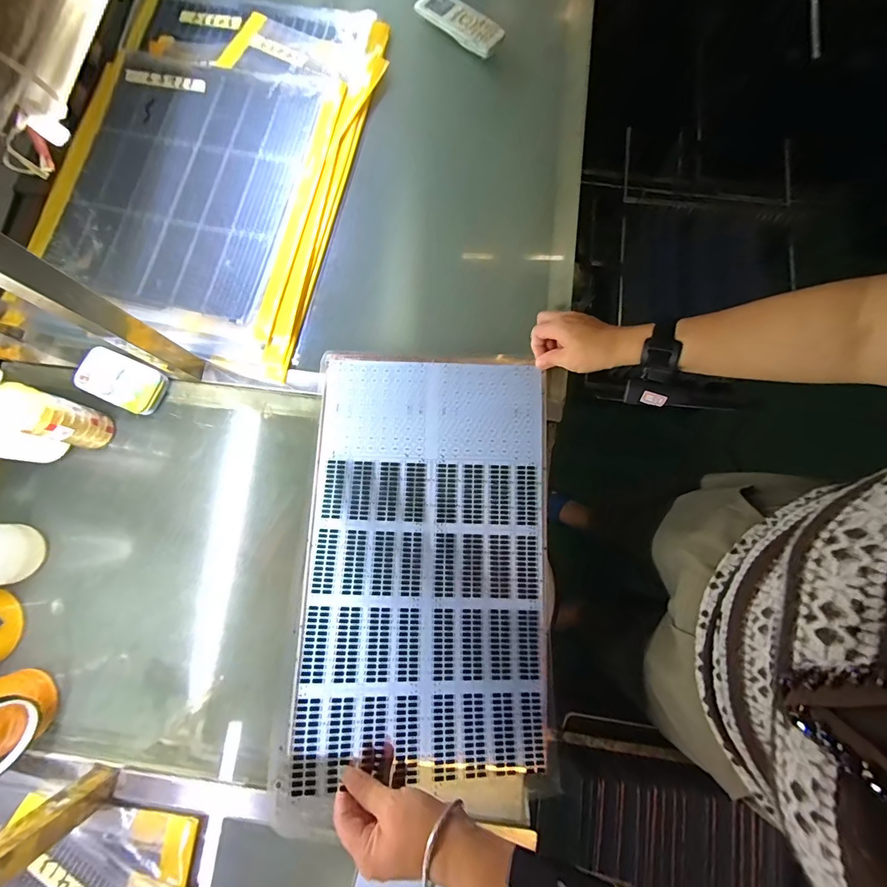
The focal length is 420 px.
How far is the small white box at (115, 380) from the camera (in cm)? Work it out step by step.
Endpoints: (80, 362), (163, 400)
Real span ≈ 12.3 cm
Apparent span = √((163 − 80)² + (400 − 362)²) = 91 px
Depth = focal length × real span / apparent span = 420 × 12.3 / 91 = 56.8 cm
